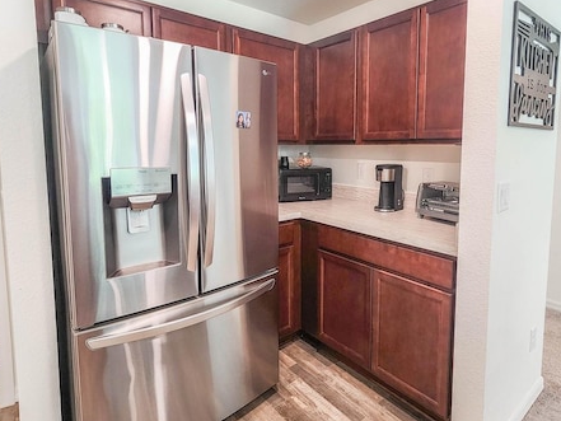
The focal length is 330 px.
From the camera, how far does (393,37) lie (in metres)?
1.83

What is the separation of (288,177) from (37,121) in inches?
59.1

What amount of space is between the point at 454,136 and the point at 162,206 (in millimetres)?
1448

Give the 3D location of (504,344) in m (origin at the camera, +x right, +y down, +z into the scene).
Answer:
(0.98, 0.58, 1.44)

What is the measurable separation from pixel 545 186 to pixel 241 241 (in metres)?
1.52

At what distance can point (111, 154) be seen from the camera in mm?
1221

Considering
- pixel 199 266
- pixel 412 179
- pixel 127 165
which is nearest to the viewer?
pixel 127 165

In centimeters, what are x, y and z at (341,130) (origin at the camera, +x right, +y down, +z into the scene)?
(44, -58, 228)

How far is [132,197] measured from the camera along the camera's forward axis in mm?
1257

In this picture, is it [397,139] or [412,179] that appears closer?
[397,139]

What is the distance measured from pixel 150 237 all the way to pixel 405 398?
152 cm

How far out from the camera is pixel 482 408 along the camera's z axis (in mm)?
1369

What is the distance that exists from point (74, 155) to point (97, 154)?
0.07 meters

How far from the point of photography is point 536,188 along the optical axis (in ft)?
4.85

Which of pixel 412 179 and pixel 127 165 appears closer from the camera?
pixel 127 165

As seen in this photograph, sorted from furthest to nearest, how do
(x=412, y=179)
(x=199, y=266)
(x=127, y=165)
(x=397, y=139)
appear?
(x=412, y=179)
(x=397, y=139)
(x=199, y=266)
(x=127, y=165)

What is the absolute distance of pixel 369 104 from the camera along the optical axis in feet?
6.75

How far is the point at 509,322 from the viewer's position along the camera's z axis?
1.46m

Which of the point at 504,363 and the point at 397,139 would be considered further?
the point at 397,139

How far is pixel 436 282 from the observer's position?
1465 mm

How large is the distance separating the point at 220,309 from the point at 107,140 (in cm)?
85

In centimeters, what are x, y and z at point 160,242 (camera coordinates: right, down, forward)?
(-47, 12, 140)

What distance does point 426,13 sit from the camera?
1630mm
